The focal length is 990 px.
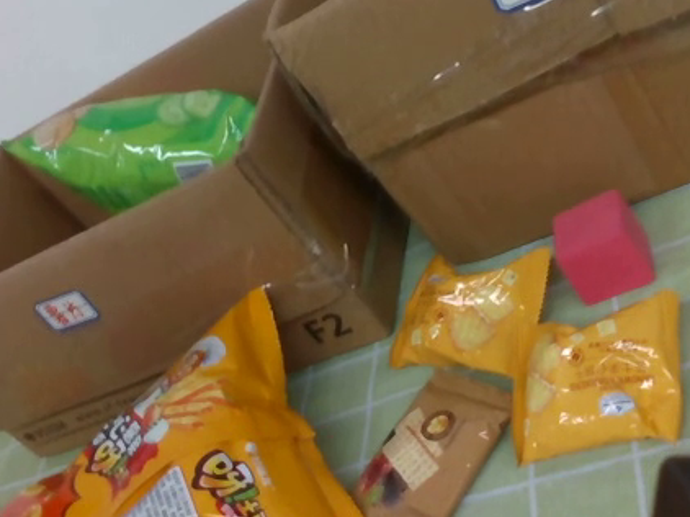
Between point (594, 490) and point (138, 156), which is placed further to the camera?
point (138, 156)

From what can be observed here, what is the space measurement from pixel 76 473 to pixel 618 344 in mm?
276

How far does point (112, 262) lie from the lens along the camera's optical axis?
1.837 feet

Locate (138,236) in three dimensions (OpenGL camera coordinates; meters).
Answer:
(-0.114, 0.012, -0.546)

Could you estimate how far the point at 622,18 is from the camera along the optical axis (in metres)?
0.458

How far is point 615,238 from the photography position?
486mm

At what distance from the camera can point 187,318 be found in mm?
590

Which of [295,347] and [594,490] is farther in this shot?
[295,347]

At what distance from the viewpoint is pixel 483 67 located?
0.487 m

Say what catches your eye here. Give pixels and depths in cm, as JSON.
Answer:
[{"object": "small packets", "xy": [604, 372], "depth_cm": 43.8}]

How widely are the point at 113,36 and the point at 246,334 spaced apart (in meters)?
0.298

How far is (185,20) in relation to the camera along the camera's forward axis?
0.716m

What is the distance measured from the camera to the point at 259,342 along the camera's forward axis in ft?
1.809

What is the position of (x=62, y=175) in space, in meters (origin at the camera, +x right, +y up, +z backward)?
(-0.196, 0.057, -0.687)

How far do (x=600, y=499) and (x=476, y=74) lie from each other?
0.684ft

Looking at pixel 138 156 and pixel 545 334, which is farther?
pixel 138 156

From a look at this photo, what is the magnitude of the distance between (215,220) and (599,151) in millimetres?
207

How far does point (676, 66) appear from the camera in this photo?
48.2 cm
